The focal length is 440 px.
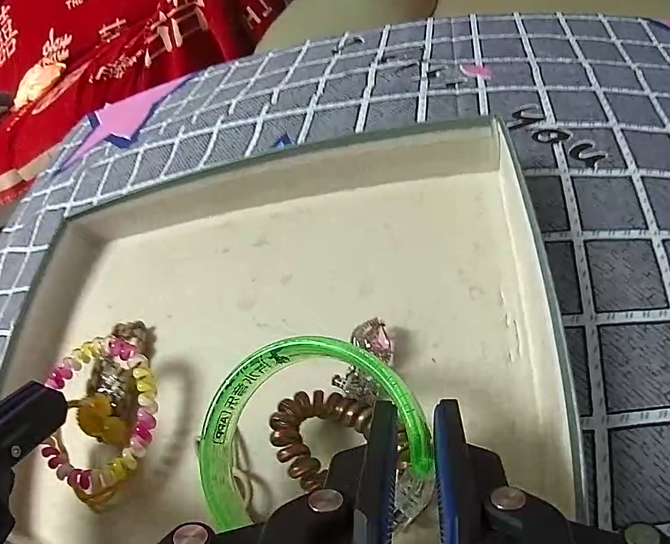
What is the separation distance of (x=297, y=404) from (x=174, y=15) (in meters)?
0.825

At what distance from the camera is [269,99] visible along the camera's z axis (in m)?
0.325

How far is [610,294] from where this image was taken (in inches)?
6.00

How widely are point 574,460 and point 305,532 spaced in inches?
3.09

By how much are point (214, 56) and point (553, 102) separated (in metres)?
0.732

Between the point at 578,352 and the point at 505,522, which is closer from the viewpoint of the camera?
the point at 505,522

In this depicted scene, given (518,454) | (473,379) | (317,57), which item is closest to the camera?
(518,454)

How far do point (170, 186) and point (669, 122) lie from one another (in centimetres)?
30.0

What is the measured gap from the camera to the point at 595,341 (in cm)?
14.4

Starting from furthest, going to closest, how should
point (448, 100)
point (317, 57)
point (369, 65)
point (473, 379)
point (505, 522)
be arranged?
point (317, 57), point (369, 65), point (448, 100), point (473, 379), point (505, 522)

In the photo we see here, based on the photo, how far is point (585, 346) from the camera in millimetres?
145

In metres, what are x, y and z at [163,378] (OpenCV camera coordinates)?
(-0.084, 0.049, 0.197)

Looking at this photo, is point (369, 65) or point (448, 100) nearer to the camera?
point (448, 100)

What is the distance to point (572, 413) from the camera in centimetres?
10.6

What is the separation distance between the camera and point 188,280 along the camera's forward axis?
0.751 ft

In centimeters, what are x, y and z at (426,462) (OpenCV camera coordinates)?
(2.5, 5.4, 11.4)

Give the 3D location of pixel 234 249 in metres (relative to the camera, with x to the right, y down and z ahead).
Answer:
(-0.054, -0.012, 0.230)

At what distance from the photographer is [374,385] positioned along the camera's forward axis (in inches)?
5.90

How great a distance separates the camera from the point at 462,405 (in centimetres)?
14.7

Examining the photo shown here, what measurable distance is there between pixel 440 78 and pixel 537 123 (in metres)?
0.083

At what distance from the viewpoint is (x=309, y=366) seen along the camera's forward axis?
0.576ft

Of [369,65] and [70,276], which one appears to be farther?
[369,65]

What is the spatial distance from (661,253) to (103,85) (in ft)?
3.664
